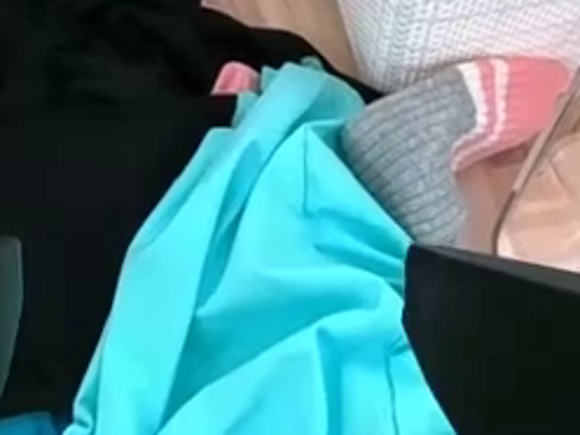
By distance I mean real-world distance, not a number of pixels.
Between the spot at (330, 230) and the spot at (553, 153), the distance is 7 in.
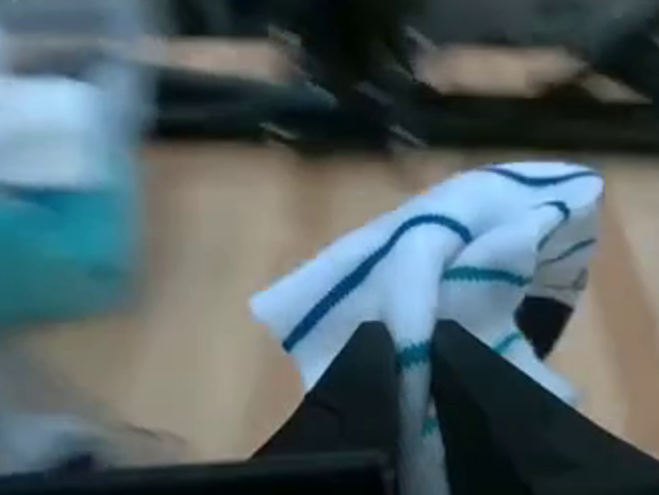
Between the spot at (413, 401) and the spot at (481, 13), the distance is 101 in.
